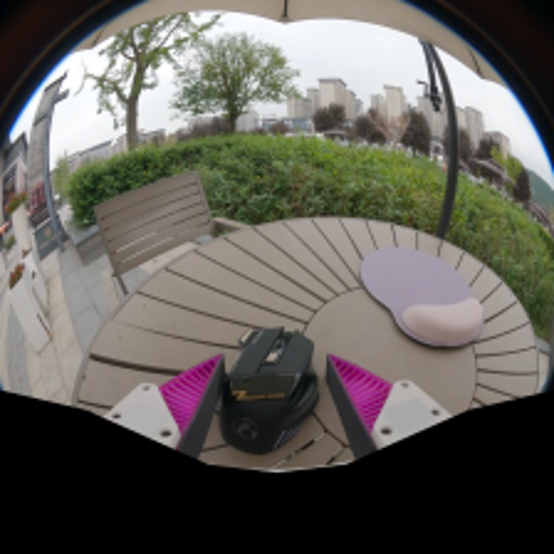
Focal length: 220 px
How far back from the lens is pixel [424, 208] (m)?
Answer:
Approximately 1.225 m.
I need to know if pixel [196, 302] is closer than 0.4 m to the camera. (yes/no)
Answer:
Yes.
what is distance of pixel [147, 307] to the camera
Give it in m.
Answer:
Approximately 0.278 m.
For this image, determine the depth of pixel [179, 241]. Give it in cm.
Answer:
Approximately 82.3 cm.
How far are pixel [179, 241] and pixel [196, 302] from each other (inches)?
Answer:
Approximately 25.0 in.
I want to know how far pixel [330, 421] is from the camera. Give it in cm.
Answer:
Approximately 15.4 cm.
